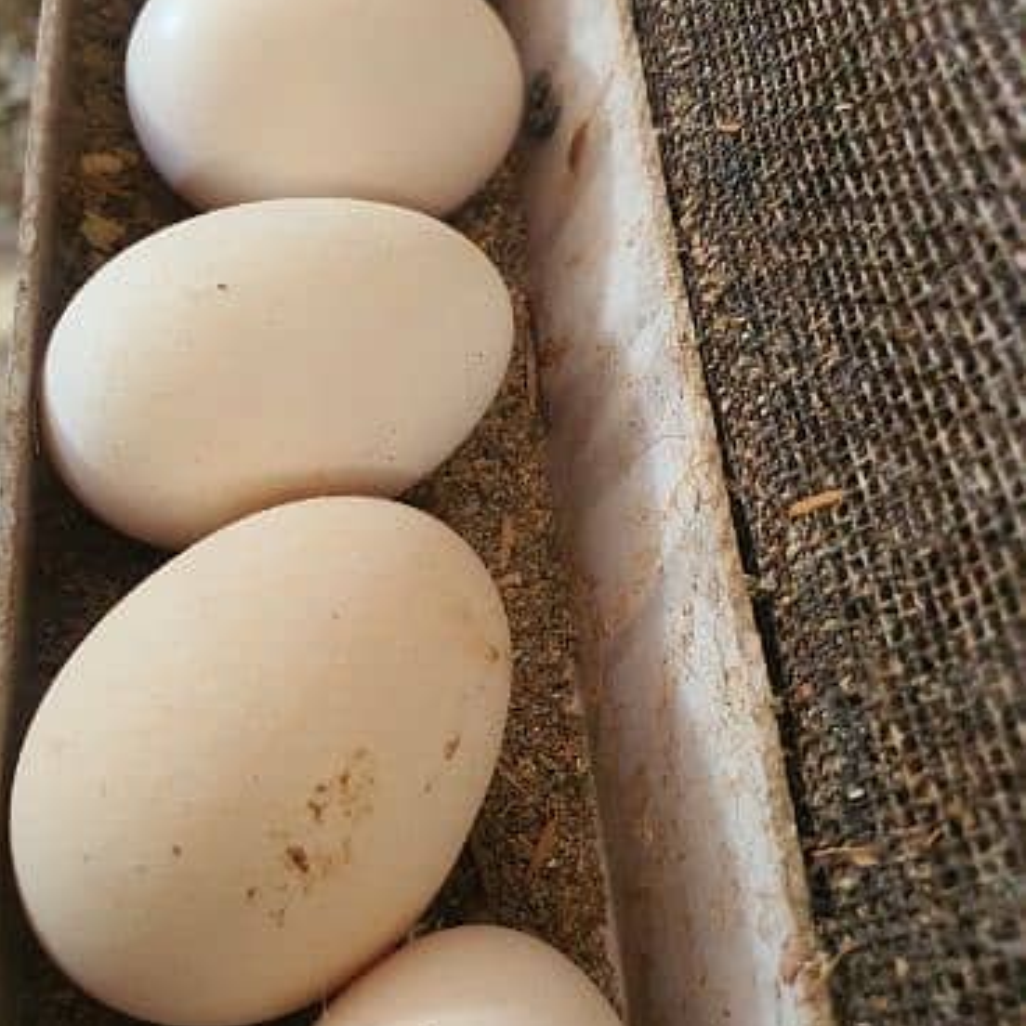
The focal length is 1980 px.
Of the surface at (464, 494) and the cream colored egg @ (263, 765), the one with the larger depth is the surface at (464, 494).
Of the surface at (374, 132) and the surface at (932, 606), the one with the larger depth is the surface at (374, 132).
The distance separating the surface at (932, 606) and the cream colored egg @ (263, 765) is roughly 0.066 meters.
The z-distance from the camera to the surface at (243, 985) is 0.198 meters.
